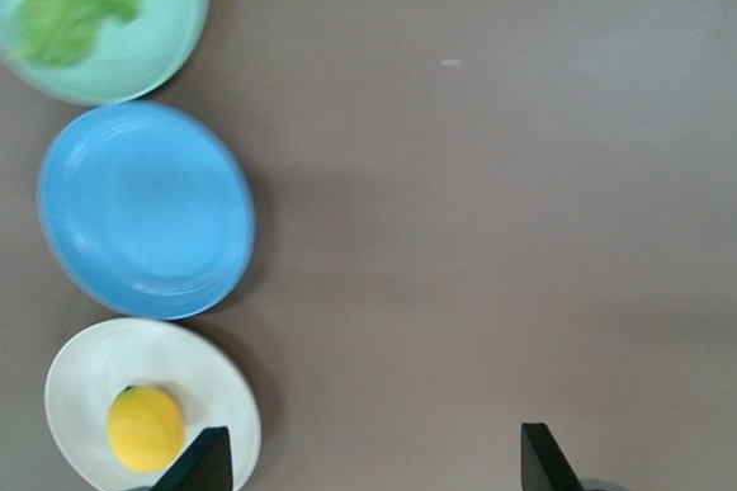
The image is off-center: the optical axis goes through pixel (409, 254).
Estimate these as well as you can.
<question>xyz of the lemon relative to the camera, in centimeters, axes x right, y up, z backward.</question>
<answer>[-24.7, -15.6, -45.6]</answer>
